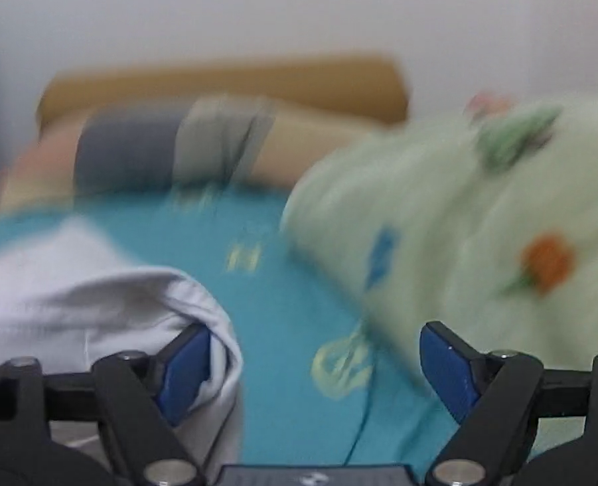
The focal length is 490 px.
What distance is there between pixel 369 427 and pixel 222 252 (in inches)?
12.21

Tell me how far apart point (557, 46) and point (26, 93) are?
1310 mm

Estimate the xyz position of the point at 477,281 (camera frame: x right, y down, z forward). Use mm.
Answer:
(131, 29, 348)

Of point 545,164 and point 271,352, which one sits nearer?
point 545,164

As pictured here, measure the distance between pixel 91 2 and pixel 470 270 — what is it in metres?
1.091

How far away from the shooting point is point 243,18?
1.060m

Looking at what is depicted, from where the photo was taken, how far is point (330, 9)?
1063 millimetres

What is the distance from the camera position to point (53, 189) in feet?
2.265

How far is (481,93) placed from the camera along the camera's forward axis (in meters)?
1.157

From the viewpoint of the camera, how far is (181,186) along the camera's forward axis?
2.446 ft

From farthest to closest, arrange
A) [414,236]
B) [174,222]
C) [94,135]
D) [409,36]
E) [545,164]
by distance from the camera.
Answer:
[409,36], [94,135], [174,222], [414,236], [545,164]

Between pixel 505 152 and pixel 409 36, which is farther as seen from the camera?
pixel 409 36

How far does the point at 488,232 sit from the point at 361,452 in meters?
0.186

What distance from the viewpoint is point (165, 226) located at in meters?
0.641

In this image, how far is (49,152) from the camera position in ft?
2.362

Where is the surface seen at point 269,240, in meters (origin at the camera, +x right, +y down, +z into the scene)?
(-0.036, -0.003, 0.610)

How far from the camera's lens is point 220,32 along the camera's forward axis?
3.504 ft

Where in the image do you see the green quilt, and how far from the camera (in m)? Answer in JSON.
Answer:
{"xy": [573, 227], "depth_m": 0.304}
